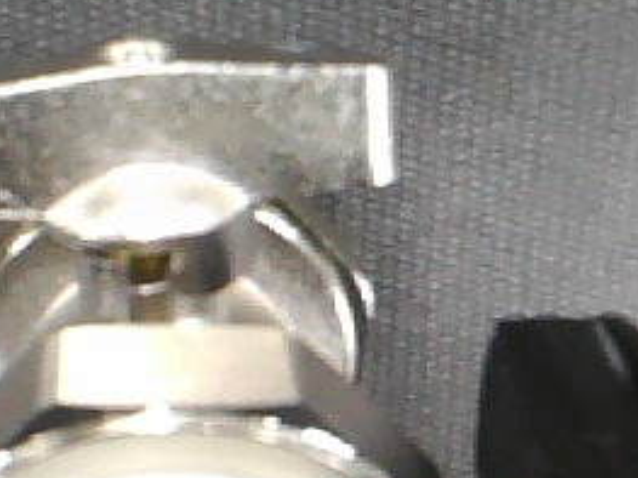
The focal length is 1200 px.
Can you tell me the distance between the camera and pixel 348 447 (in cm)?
9.8

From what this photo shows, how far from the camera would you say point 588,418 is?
100mm

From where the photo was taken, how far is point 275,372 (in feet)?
0.33

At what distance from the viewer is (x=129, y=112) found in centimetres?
11.3

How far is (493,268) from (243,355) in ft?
0.28

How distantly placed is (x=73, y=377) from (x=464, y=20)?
0.09 m

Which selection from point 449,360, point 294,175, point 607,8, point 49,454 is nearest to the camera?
point 49,454

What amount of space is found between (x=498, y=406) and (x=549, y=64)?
0.235 ft

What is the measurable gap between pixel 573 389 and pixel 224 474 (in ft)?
0.10

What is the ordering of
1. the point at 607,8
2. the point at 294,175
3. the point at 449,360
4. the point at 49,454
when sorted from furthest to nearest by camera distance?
the point at 449,360
the point at 607,8
the point at 294,175
the point at 49,454

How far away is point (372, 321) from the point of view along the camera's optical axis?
183mm

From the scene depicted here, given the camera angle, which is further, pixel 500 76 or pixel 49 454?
pixel 500 76

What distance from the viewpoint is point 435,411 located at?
19.0 centimetres

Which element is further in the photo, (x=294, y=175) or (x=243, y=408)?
(x=294, y=175)

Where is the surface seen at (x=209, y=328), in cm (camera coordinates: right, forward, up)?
(-0.9, 10.4, -0.8)

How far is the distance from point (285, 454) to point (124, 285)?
0.090 feet

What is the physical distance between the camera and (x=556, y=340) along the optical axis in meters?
0.11

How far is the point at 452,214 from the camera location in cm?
17.7

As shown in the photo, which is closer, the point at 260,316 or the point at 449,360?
the point at 260,316

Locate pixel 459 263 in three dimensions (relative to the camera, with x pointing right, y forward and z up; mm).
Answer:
(20, 181, -3)

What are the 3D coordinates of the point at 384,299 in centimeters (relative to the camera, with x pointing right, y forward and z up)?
(0.9, 18.1, -0.9)

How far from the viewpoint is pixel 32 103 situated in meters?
0.11
